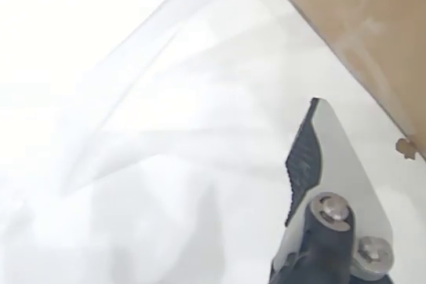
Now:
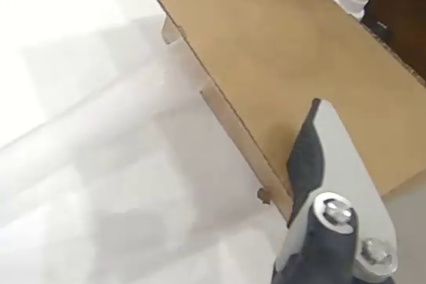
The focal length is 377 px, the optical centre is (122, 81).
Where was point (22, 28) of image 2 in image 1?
out of view
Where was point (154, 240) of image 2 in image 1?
[259, 201]
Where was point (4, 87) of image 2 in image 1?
[78, 38]
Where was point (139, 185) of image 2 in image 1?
[237, 136]
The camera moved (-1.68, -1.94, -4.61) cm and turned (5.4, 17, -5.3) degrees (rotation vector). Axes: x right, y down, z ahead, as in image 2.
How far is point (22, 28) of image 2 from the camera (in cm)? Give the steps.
In image 1: out of view, so can't triangulate
Depth by eye ≈ 37.6 cm
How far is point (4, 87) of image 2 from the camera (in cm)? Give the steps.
In image 1: (78, 38)
Lens distortion: small
With the camera's turn undone = (78, 38) rotated by (-5.4, -17, 5.3) degrees = (-39, 62)
Parallax in x = -39 − 4 = -43 px
Pixels from centre = -39 − 122 = -161 px
Depth = (focal length × move right − pixels from centre × move ahead) ÷ parallax = (377 × (-1.68) − (-161) × (-4.61)) ÷ (-43) = (-633.36 − 742.21) ÷ (-43) = -1375.57 ÷ (-43) = 32.0 cm
